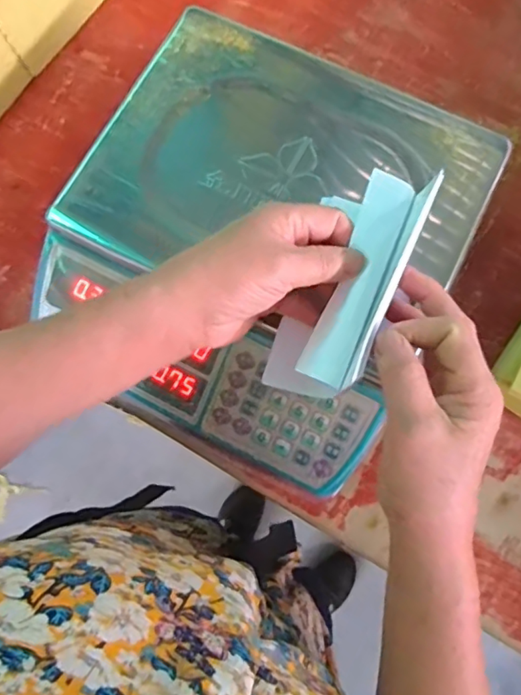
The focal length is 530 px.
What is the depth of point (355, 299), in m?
0.306
